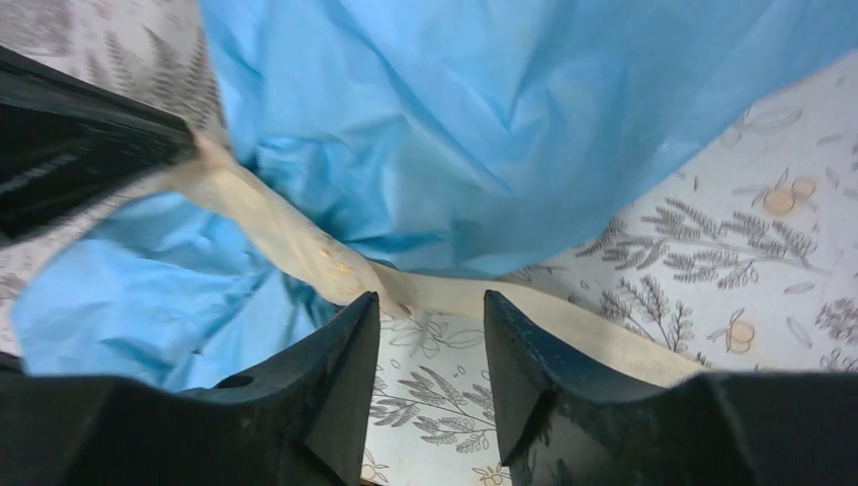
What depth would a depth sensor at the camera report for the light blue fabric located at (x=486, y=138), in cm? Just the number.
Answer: 15.4
